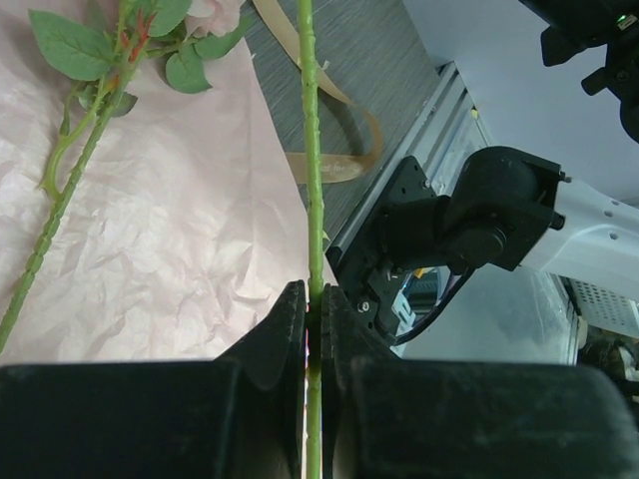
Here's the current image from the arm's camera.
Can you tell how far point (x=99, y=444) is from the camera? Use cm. approximately 3.0 cm
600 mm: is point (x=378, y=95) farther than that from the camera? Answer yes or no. no
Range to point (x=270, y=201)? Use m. approximately 0.314 m
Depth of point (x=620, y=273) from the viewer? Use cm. approximately 30.5 cm
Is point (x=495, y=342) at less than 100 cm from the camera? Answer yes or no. yes
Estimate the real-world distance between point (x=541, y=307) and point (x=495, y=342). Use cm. approximately 19.7 cm
